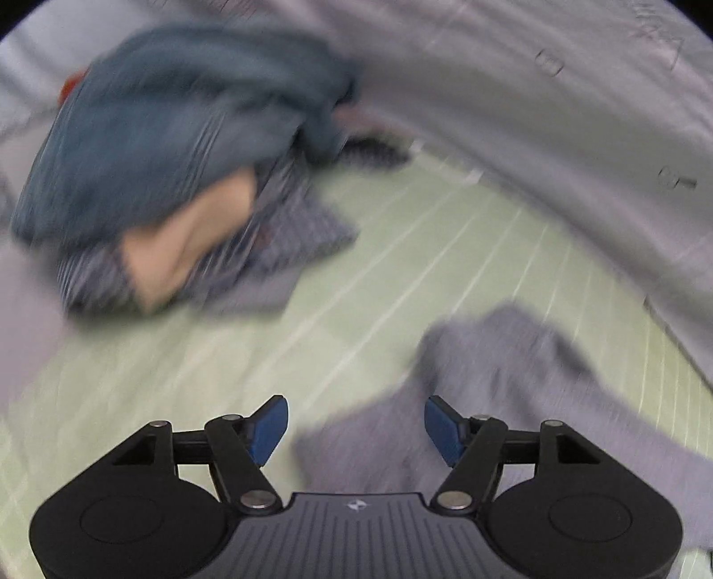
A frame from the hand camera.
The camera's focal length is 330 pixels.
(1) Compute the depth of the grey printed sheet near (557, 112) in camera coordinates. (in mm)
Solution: Estimated at 260 mm.
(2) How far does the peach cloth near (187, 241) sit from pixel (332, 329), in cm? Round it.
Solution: It comes to 12 cm.
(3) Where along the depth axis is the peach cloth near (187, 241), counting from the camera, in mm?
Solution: 198 mm from the camera.
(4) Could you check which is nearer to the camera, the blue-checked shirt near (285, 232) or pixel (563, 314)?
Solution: That would be the blue-checked shirt near (285, 232).
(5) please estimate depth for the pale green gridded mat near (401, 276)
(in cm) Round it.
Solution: The pale green gridded mat near (401, 276) sits about 27 cm away.
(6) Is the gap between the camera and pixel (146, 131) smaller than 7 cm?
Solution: No.
